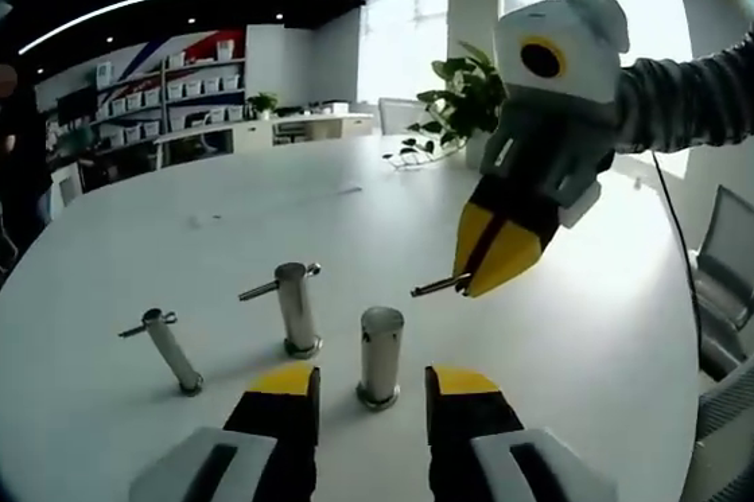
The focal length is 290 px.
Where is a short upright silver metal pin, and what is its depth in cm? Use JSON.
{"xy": [381, 350], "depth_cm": 12.7}
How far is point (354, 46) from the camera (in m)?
3.877
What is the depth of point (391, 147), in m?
0.962
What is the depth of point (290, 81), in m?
4.794
